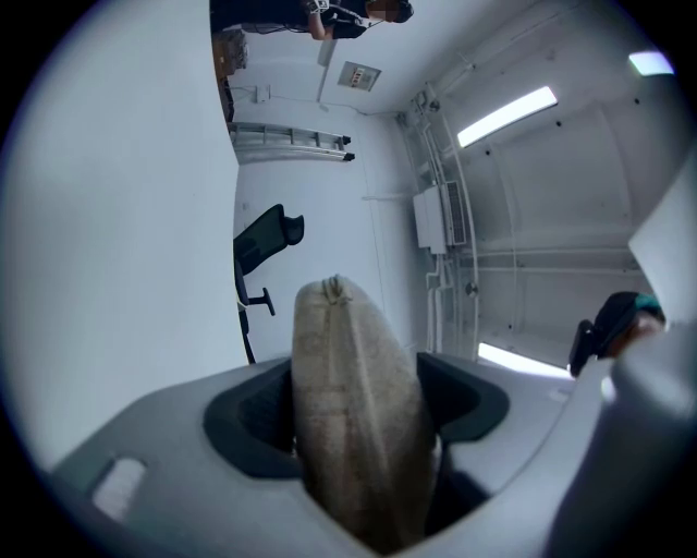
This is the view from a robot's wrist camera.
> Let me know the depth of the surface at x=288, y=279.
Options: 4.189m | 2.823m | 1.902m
1.902m
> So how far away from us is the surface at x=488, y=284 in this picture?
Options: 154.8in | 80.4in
80.4in
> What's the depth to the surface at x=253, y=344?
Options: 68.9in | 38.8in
68.9in
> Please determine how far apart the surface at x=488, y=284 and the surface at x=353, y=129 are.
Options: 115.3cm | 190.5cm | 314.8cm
314.8cm
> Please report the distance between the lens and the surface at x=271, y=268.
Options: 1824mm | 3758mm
1824mm
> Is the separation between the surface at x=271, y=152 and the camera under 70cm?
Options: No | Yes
No
